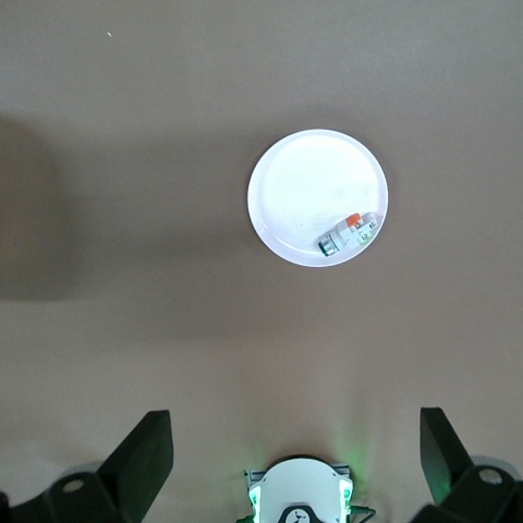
Hey, is the pale pink plate at 299,196 within 74 cm of your fingertips right now? Yes or no?
Answer:
Yes.
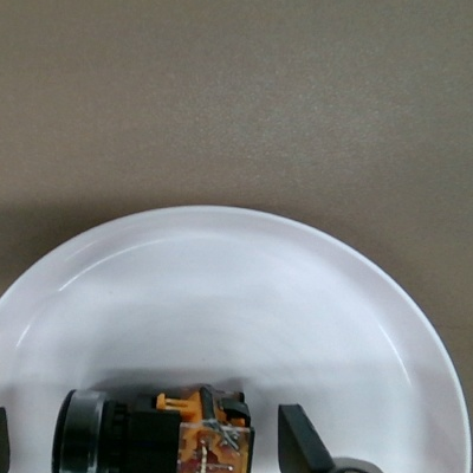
Hey, is the pale plate at 264,305 within 3 cm of your fingertips right now? Yes or no?
Answer:
No.
